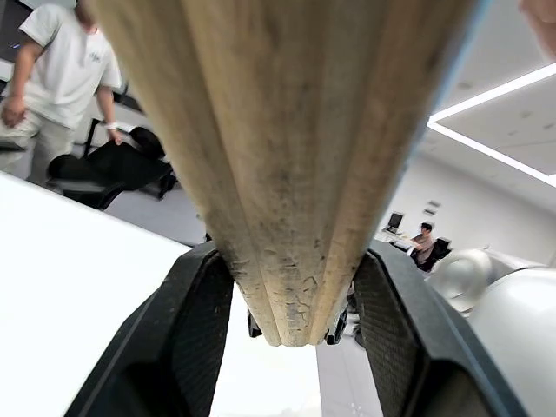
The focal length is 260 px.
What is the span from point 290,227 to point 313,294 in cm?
3.8

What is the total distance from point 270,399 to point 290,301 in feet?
1.193

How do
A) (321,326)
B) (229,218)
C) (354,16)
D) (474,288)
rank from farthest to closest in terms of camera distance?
(474,288) > (321,326) > (229,218) > (354,16)

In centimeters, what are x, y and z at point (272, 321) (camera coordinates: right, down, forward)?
(-0.5, 4.2, 11.4)

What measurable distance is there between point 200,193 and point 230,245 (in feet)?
0.058

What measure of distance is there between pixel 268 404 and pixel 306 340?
1.016 feet

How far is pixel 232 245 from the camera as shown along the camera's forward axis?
0.070 m

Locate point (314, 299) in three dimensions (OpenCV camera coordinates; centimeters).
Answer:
(1.1, 2.7, 9.4)

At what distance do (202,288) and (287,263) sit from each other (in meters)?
0.023

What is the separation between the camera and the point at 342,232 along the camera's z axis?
0.064m

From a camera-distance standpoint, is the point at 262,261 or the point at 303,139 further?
the point at 262,261

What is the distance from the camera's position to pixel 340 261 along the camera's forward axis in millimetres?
73

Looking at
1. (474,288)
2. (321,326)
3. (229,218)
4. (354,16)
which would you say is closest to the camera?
(354,16)

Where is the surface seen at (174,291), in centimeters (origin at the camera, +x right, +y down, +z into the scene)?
(-2.7, 1.6, 6.4)

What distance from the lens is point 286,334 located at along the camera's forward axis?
125 mm

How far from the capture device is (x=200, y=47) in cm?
3.8

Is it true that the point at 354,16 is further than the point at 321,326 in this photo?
No

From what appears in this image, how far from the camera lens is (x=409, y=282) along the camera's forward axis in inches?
2.51

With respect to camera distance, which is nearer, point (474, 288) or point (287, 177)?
point (287, 177)

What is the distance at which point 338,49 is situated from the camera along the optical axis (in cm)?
3.7

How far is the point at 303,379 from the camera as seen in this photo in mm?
443

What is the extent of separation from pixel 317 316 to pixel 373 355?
0.036 metres

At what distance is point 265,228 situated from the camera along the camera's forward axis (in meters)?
0.063
